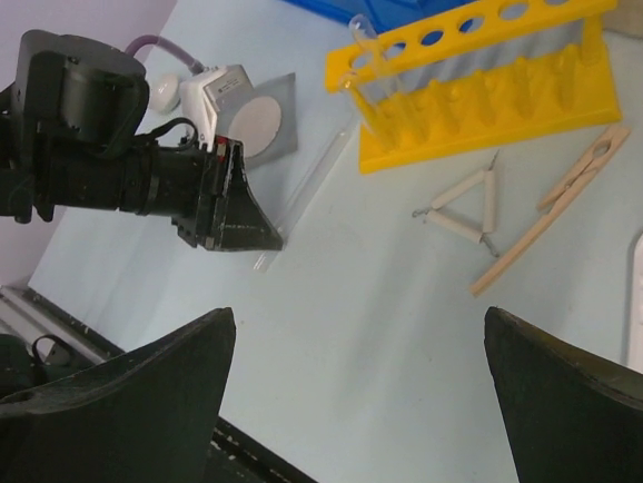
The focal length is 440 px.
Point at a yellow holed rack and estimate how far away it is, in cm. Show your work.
Position in the image: (560, 91)
Opposite edges: (353, 101), (605, 48)
Size in the image = √((605 − 353)² + (101 − 48)²) = 258 px
True size ≈ 21.1 cm
Distance = focal length × true size / size in the image = 440 × 21.1 / 258 = 36.0 cm
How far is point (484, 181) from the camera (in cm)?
38.7
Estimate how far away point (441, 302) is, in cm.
37.2
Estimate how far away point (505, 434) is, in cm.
32.0
